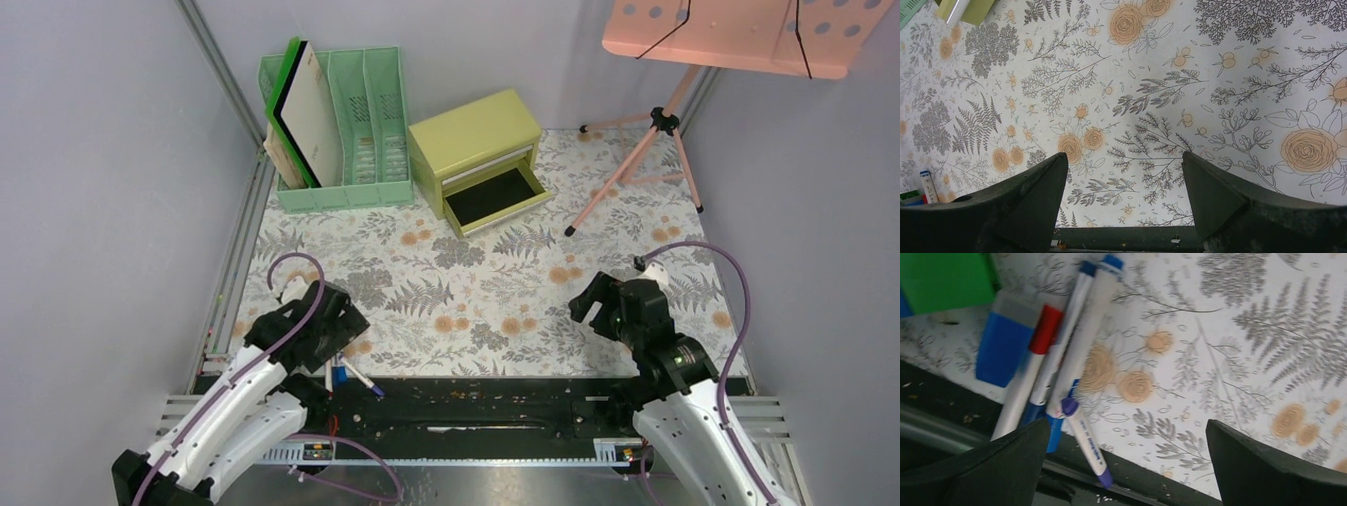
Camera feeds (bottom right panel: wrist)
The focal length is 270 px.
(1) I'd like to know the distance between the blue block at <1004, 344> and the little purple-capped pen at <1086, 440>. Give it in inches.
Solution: 3.8 inches
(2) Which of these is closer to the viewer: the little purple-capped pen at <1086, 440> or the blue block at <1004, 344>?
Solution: The blue block
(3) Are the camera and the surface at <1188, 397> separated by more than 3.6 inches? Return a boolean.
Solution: True
